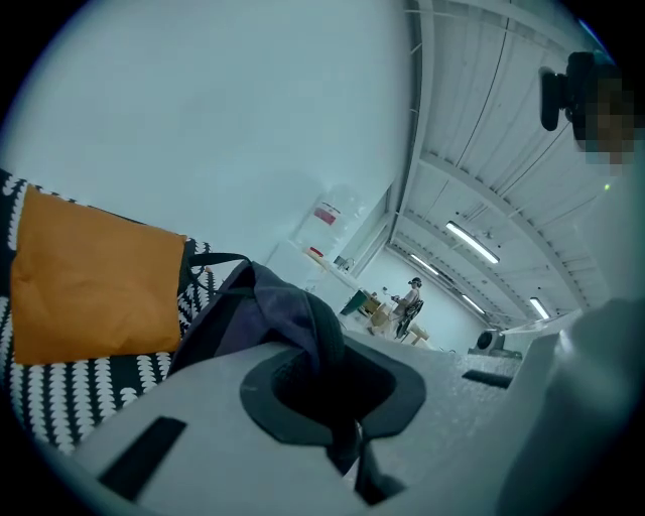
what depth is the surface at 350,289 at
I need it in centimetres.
190.2 centimetres, roughly.
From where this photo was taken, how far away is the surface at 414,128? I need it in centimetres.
138.3 centimetres.
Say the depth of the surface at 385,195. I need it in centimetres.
277.2 centimetres.
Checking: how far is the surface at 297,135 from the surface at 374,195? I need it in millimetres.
It's about 1407 millimetres.
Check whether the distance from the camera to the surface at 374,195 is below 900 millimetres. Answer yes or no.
No
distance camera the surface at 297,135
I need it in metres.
The camera is 0.608 metres from the surface at 297,135.
